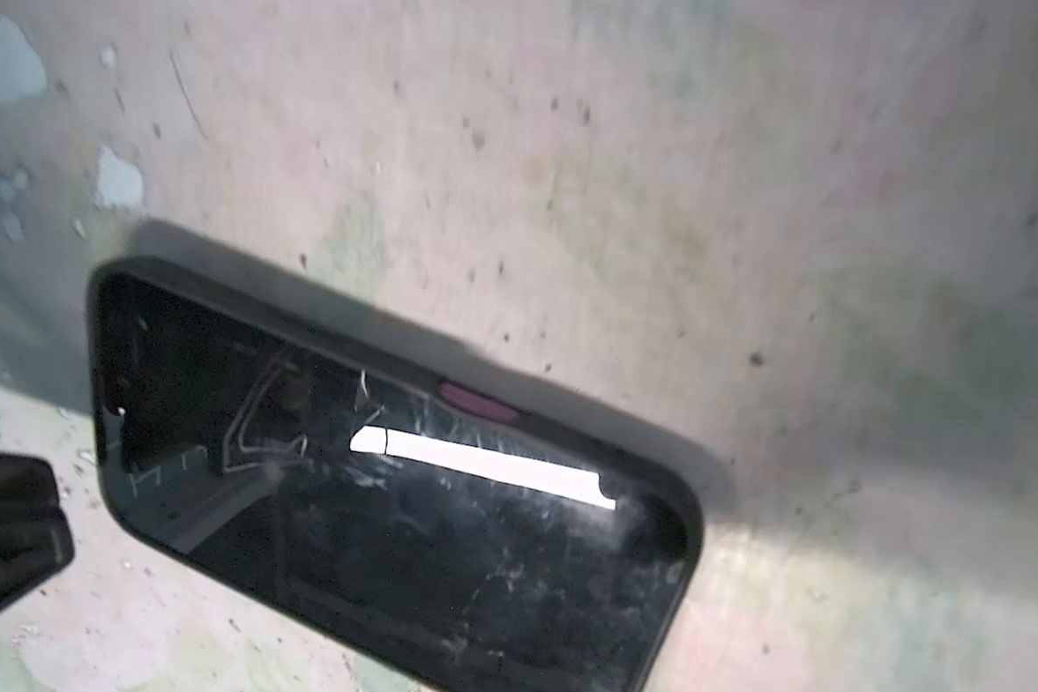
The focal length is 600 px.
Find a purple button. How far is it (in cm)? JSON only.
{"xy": [479, 403], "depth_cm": 12.9}
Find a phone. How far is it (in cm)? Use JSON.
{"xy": [384, 515], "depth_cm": 14.4}
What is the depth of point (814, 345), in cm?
10.7
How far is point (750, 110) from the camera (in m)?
0.099
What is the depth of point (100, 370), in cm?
15.5
